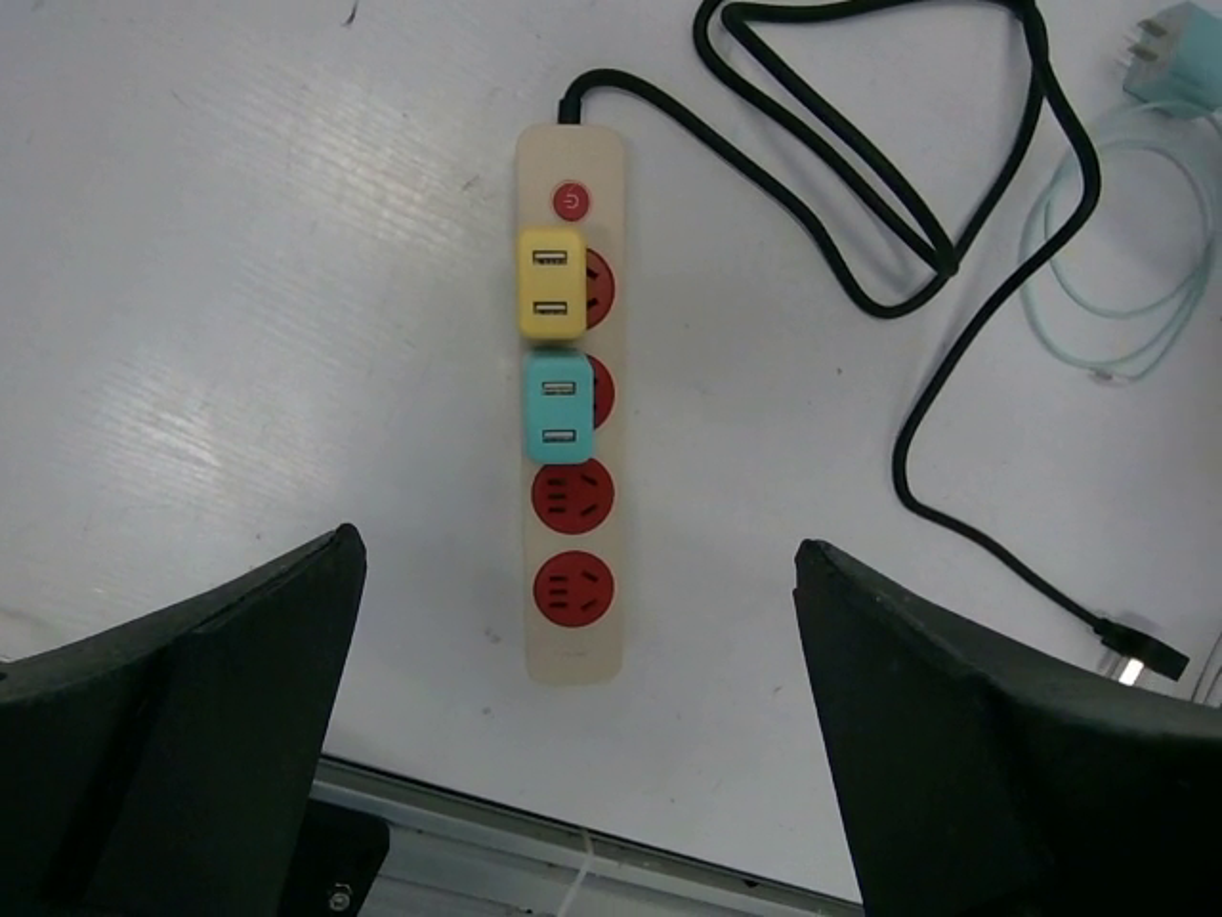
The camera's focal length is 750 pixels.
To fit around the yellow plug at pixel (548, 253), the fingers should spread 0.024 m.
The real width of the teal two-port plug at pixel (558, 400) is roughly 0.026 m.
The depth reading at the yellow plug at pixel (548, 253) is 0.269 m.
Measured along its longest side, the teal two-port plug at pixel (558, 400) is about 0.042 m.
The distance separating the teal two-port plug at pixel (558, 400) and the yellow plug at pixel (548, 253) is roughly 0.053 m.
